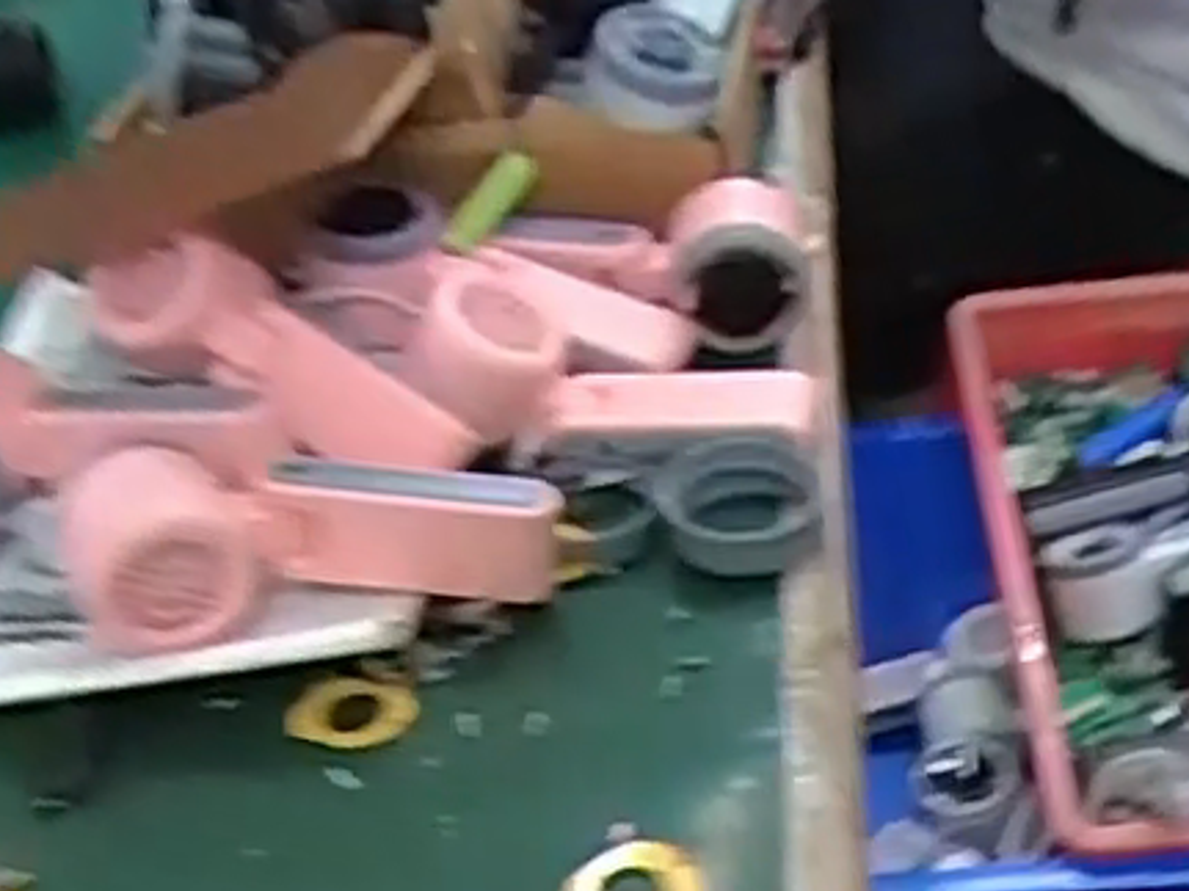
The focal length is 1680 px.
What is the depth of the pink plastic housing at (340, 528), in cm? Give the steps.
Edges: (58, 550), (556, 550)
Actual span ~ 17.1 cm
Span in pixels = 556 - 58 = 498 px
Distance = focal length * actual span / span in pixels = 1680 * 17.1 / 498 = 57.7 cm
